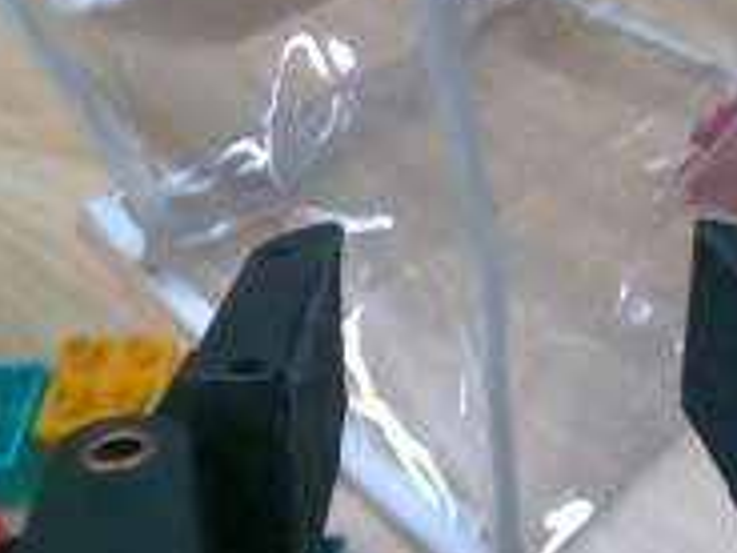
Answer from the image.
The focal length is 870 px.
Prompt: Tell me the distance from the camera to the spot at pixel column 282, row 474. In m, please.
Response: 0.074m

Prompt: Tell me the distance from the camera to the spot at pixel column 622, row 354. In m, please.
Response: 0.267m

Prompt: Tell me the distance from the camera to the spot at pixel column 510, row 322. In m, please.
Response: 0.278m

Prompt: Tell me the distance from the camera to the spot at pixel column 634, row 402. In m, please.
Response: 0.255m

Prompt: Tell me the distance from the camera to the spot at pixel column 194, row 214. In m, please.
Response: 0.292m

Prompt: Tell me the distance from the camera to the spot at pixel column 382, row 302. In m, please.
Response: 0.284m

